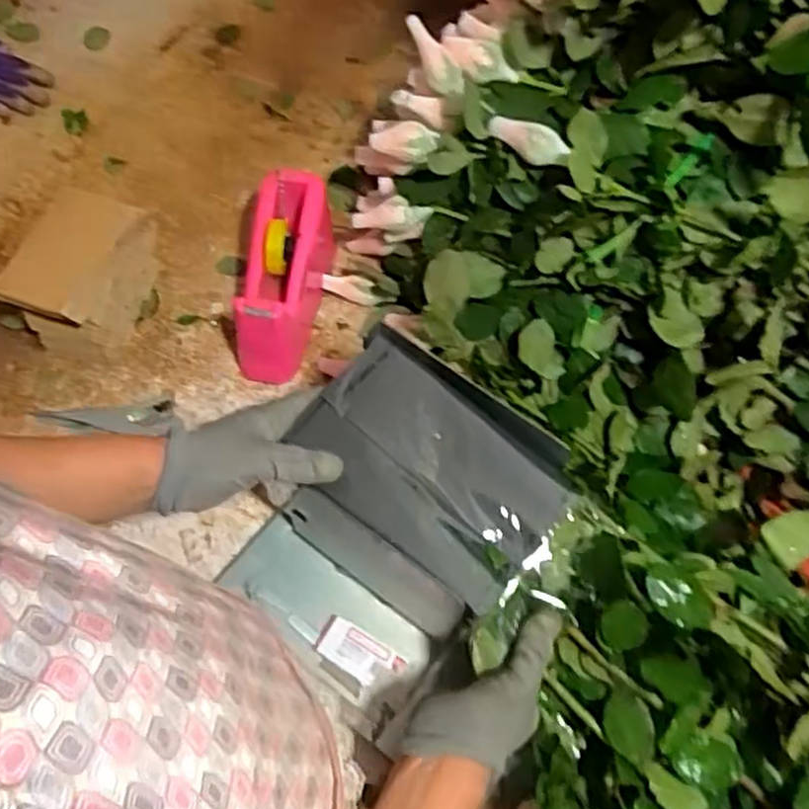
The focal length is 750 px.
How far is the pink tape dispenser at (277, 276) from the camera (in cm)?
78.4
